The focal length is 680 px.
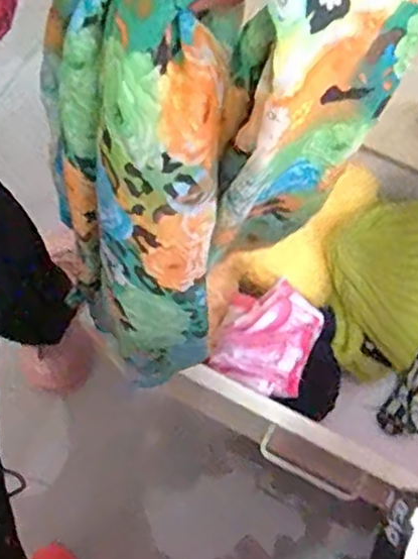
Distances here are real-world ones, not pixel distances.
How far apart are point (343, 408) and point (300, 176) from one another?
1.323 feet

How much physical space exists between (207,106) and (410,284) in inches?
17.26

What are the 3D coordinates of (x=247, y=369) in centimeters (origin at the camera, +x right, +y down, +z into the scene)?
(3.3, 7.8, 57.3)

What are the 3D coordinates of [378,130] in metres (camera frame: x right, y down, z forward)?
(0.141, -0.121, 0.575)

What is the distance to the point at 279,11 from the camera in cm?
21.0

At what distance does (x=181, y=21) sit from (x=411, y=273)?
46.4 centimetres

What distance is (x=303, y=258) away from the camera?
0.652m

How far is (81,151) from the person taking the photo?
31.8 cm

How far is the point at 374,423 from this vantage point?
65.8 centimetres

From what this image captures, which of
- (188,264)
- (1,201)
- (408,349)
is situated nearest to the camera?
(188,264)

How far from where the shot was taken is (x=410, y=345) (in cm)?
64.9

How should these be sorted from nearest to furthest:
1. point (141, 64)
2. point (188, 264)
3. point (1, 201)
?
1. point (141, 64)
2. point (188, 264)
3. point (1, 201)

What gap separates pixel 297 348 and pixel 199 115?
1.142 feet

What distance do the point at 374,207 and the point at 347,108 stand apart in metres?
0.407

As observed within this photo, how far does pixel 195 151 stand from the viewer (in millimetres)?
280

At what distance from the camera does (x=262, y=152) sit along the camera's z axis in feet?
0.850

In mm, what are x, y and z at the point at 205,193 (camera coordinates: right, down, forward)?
(-1, -38, 310)

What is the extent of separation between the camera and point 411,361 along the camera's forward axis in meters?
0.649

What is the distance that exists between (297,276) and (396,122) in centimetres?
17.1

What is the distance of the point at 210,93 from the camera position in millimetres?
266

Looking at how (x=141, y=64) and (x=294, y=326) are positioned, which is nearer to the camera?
(x=141, y=64)

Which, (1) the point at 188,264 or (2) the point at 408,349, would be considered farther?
(2) the point at 408,349
